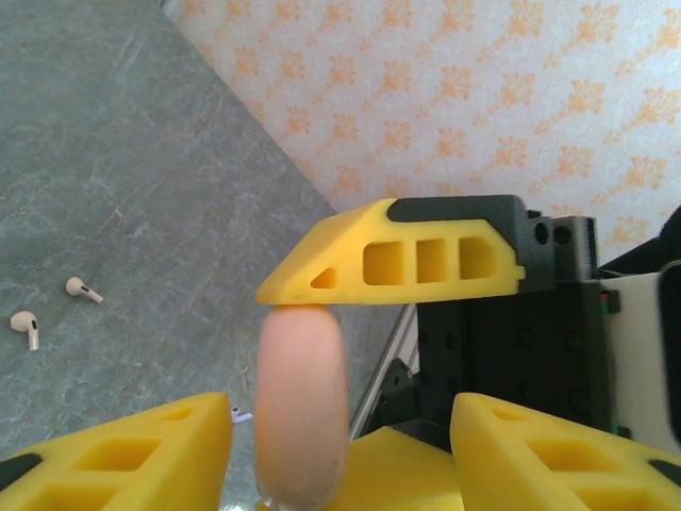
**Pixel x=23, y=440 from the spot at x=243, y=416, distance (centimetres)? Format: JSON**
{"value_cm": 18}

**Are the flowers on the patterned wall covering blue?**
No, the flowers on the pale wall covering are orange.

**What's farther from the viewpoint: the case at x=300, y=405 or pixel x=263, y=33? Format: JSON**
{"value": "pixel x=263, y=33"}

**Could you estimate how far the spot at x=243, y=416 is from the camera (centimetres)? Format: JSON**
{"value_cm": 42}

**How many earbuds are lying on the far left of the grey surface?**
Two earbuds

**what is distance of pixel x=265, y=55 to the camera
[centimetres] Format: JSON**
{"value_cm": 75}

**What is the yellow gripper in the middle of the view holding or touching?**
A smooth, rounded pink object

